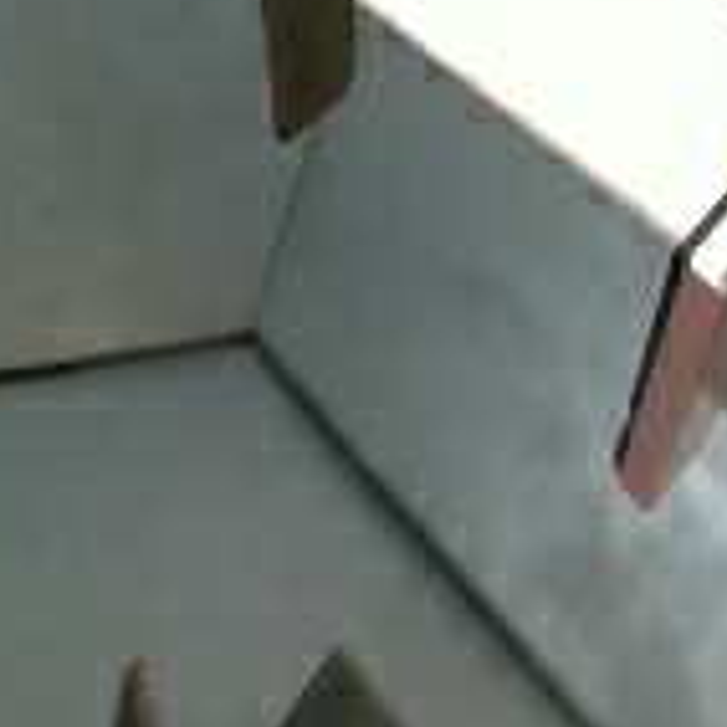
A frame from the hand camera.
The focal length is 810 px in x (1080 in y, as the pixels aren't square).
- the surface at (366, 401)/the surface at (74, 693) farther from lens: The surface at (366, 401)
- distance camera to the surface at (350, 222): 53.5 cm
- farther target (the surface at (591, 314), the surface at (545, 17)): The surface at (545, 17)
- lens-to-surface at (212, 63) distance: 51.9 cm
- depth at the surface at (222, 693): 32.8 cm
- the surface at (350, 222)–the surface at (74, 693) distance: 30.0 cm
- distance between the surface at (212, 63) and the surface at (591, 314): 26.4 cm
